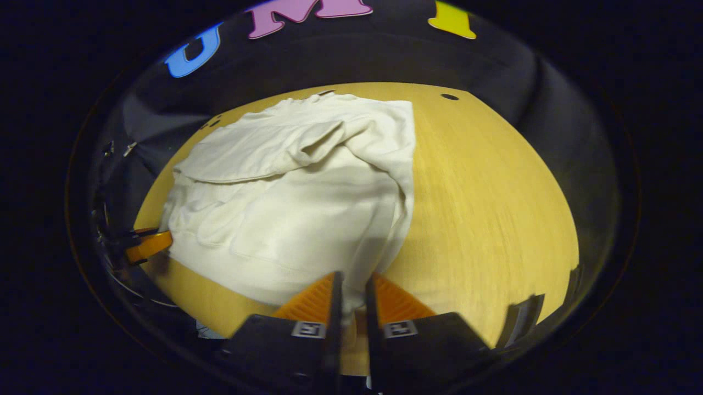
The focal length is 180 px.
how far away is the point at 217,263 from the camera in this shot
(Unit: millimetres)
~143 mm
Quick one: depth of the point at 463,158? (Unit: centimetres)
~21.7 cm
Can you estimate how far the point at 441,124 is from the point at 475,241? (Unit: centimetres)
~25.4 cm
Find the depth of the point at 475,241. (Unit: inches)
~5.7 in
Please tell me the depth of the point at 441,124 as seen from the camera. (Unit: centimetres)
~27.6 cm
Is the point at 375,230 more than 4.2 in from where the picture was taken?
Yes
